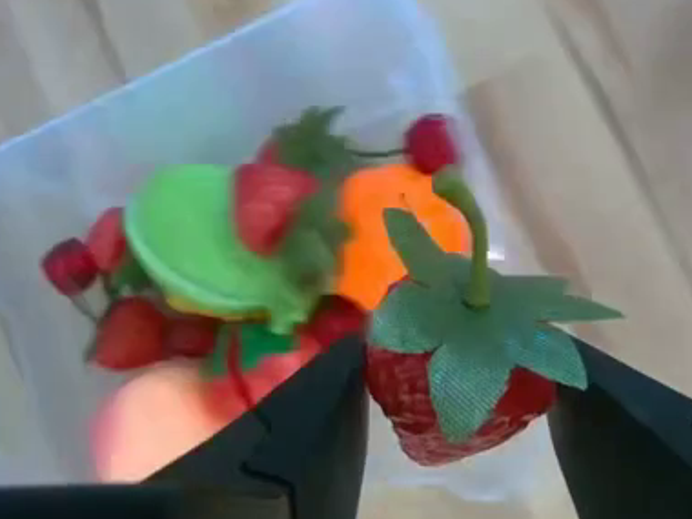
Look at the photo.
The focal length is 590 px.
Operator: What's the depth to the spot at pixel [487, 68] in cm? Answer in a sentence.
Robot: It's roughly 22.0 cm from the lens.
Operator: How far into the scene is the tupperware at [365, 30], counting from the camera in cm? Answer in a sentence.
Robot: Its depth is about 23.9 cm.
Operator: Tell me the distance from the viewpoint to the spot at pixel [44, 470]. (in cm) Tell me briefly.
Robot: About 30.6 cm.
Operator: Which one's further back, the spot at pixel [42, 192] or the spot at pixel [476, 135]? Answer in a sentence.
Robot: My answer is the spot at pixel [42, 192].
Operator: From the camera, how far is the spot at pixel [685, 226] in cm? Answer in a sentence.
Robot: That's 19.2 cm.
Operator: How far off is the spot at pixel [215, 259] from whoever took this picture in cm? Tell me briefly.
Robot: Somewhere near 21.3 cm.
Operator: How far off is the spot at pixel [297, 292] from whoever took this picture in cm? Tell me briefly.
Robot: 20.9 cm, roughly.
